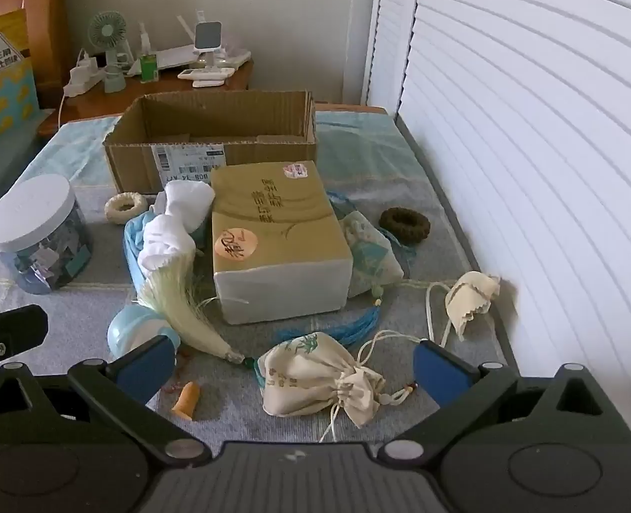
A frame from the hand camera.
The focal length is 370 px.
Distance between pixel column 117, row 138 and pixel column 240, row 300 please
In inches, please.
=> Just about 10.1 in.
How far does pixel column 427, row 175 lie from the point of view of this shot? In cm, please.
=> About 46.6 cm.
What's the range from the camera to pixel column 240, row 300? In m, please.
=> Roughly 0.258 m from the viewpoint.
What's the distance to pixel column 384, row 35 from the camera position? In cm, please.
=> Roughly 79.7 cm.
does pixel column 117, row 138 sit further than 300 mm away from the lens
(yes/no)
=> Yes
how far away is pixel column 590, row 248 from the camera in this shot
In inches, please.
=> It's about 7.8 in away.
